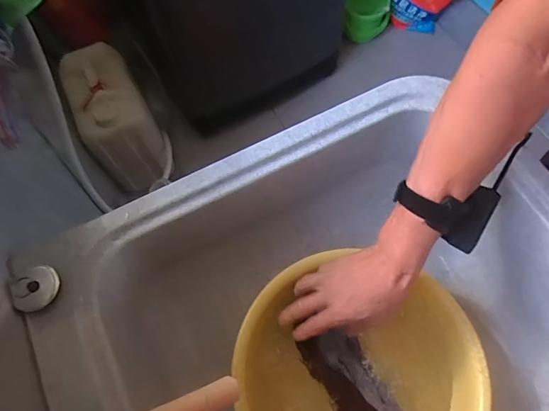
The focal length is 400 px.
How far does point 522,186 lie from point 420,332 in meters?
0.218

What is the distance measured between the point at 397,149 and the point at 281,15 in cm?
110.7

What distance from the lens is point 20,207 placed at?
1634 mm

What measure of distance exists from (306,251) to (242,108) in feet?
2.992

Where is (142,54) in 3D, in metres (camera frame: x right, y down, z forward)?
(-0.461, -0.528, 1.413)

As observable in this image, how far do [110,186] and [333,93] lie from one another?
2.803 feet

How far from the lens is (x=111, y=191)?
4.006 feet

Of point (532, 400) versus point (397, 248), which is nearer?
point (397, 248)

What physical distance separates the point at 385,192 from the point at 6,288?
48.9 cm

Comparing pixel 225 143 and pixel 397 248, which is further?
pixel 225 143

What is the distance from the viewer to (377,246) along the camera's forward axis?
0.447 m

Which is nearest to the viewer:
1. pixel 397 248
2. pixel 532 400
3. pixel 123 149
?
pixel 397 248

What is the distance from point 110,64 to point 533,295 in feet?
3.410

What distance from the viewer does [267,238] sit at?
1.925 ft

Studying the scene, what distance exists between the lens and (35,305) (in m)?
0.396

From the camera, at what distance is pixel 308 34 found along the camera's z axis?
160.0 cm

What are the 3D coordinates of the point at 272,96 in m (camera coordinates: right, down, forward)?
(-0.006, -0.383, 1.408)

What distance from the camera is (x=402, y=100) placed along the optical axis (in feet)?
1.594

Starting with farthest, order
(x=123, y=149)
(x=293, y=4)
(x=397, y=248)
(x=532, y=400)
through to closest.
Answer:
(x=293, y=4) → (x=123, y=149) → (x=532, y=400) → (x=397, y=248)

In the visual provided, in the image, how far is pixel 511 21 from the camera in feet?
0.942

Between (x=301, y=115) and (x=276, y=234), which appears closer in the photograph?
(x=276, y=234)

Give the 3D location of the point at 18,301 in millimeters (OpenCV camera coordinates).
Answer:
(-250, 94, 393)

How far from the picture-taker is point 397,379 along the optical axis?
50.9cm
